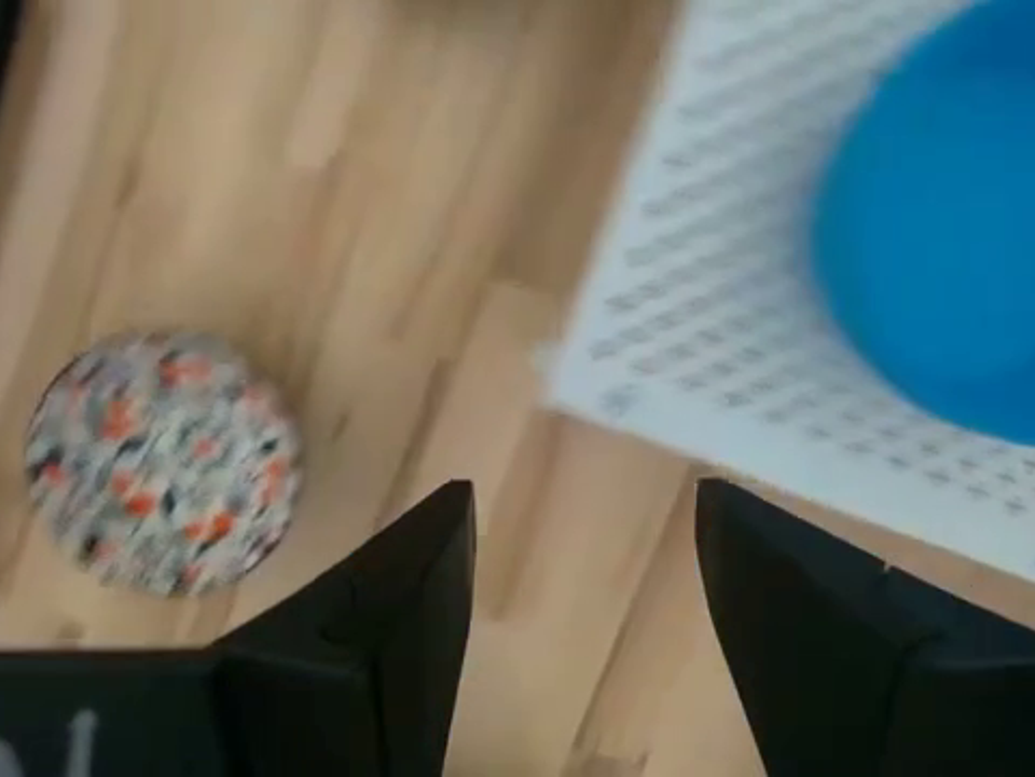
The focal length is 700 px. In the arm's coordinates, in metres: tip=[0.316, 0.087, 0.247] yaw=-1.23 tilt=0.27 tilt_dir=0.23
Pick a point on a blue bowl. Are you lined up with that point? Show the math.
Blue bowl: at (1012, 236)
Spot straight below the gripper: (533, 390)
Error right in the picture ≈ 0.146 m
Error up in the picture ≈ 0.061 m
Picture right, in the arm's axes = (cos(yaw), sin(yaw)) = (cos(-1.23), sin(-1.23)) = (0.334, -0.942)
Picture up, in the arm's axes = (-sin(yaw), cos(yaw)) = (0.942, 0.334)
Move = error right · picture right + error up · picture up = 0.146 · (0.334, -0.942) + 0.061 · (0.942, 0.334) = (0.106, -0.117) m
Target = tip + move = (0.316, 0.087) + (0.106, -0.117) = (0.422, -0.030) m
Length of the move = √(0.106² + (-0.117)²) = 0.158 m
Lined up (within 0.02 m)? 0.158 ≥ 0.02, so no
